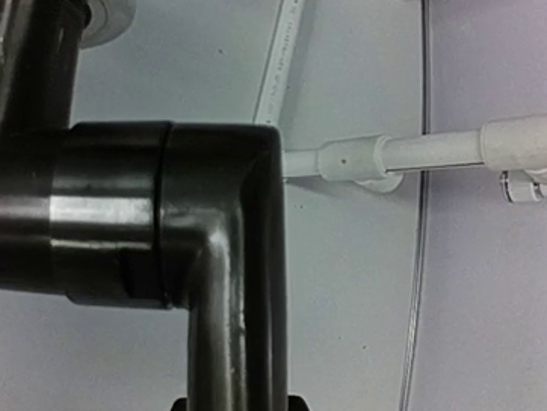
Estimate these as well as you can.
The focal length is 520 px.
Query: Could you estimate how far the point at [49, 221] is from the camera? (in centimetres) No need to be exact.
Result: 6
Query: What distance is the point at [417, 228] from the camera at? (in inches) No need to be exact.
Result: 29
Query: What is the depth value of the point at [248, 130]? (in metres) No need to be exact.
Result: 0.07
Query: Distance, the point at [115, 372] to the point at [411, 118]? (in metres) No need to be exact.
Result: 0.54
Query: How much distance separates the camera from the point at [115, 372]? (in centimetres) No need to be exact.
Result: 42
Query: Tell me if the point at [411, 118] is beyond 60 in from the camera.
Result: No.
